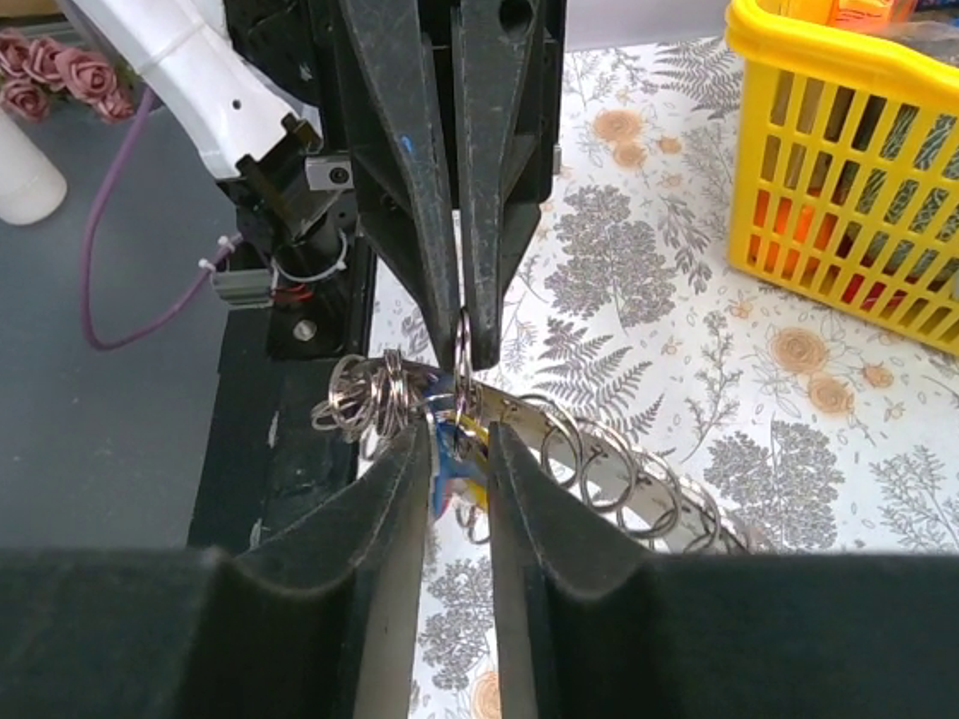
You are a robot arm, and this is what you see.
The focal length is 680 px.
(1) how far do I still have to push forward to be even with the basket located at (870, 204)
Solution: 25.3 cm.
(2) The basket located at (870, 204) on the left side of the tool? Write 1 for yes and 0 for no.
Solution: 0
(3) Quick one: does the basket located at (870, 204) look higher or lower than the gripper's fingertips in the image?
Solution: Higher.
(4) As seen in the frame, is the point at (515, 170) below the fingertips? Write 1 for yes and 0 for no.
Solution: 0.
